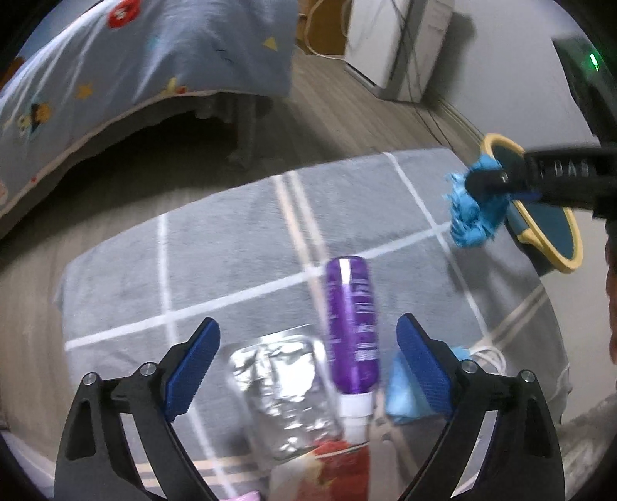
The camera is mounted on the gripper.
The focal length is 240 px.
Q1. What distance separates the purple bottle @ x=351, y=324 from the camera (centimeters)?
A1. 13.9 cm.

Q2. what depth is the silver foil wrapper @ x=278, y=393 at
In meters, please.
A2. That's 0.134 m.

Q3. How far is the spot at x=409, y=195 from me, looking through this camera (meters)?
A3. Around 0.224 m.

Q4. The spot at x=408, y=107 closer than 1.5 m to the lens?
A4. yes

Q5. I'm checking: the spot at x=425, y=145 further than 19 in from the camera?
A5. yes

